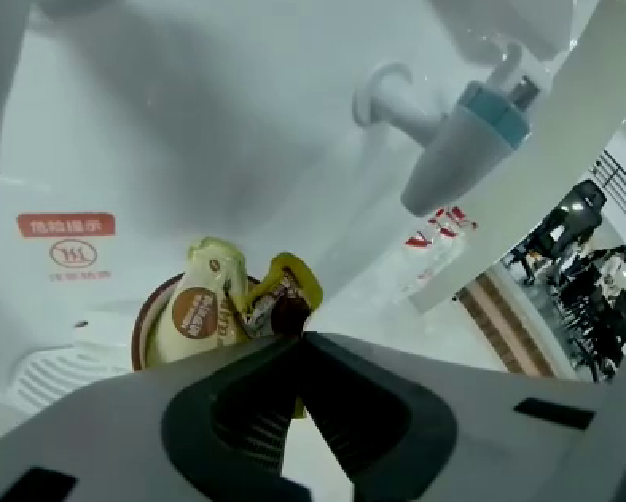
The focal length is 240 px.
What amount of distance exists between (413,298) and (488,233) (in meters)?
0.505

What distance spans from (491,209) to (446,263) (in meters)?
0.331

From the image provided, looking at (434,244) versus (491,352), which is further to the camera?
(491,352)

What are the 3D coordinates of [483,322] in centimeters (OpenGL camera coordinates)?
(130.3, -57.9, -163.4)

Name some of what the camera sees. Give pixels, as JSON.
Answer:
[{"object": "white water dispenser", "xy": [268, 53]}, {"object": "small yellow sachet", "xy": [290, 286]}, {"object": "cream sachet", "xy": [204, 311]}, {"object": "brown-rimmed paper cup", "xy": [147, 330]}]

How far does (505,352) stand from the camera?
58.53 inches

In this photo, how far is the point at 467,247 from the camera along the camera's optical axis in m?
1.048

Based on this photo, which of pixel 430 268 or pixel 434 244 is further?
pixel 430 268

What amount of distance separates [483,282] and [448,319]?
77.2 cm

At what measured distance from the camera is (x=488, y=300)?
176.8 centimetres

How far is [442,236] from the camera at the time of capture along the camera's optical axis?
768 millimetres

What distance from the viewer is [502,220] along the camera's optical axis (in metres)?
0.948

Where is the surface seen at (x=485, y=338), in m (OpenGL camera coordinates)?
(1.270, -0.679, -1.561)

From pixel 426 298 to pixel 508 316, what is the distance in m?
1.251

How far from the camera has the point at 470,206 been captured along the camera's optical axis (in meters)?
1.023

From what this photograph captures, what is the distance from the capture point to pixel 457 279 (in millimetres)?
1109

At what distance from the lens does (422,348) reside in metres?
1.133

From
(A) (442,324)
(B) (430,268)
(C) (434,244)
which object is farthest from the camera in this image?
(A) (442,324)
